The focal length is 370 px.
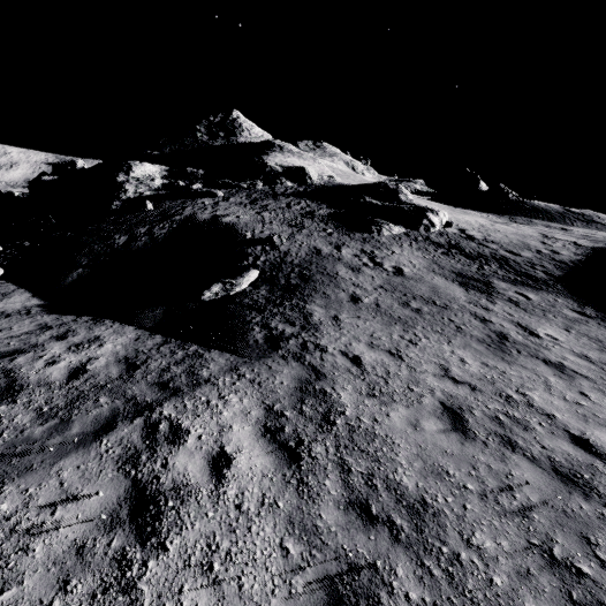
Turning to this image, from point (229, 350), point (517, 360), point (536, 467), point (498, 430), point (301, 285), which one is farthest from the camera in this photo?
point (301, 285)

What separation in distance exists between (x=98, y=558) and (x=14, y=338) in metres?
7.44

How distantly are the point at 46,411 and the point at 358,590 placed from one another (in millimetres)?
5385

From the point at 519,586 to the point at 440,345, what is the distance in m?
6.02

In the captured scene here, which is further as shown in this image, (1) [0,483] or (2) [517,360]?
(2) [517,360]

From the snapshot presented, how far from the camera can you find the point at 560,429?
258 inches

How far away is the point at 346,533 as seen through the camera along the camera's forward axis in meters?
4.30

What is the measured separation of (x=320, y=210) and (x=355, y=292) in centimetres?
1374

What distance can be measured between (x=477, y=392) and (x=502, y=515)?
3035 mm

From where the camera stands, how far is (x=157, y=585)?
3.44 m

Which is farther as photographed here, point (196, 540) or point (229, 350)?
point (229, 350)

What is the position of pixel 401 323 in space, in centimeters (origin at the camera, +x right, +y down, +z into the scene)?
(275, 59, 1065)

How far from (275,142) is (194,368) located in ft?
127

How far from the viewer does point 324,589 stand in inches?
146

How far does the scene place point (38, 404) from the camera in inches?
232

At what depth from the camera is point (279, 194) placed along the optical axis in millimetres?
28730

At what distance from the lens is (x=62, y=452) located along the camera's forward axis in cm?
473

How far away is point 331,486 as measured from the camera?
4911mm

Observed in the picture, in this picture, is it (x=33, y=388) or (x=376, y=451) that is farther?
(x=33, y=388)

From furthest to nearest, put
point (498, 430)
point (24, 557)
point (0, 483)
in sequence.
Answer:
point (498, 430), point (0, 483), point (24, 557)

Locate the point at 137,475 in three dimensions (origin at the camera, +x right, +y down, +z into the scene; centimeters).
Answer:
(-218, 226, 458)

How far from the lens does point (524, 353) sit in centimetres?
941

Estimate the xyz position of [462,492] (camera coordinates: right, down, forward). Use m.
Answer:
(2.14, 2.57, 5.00)
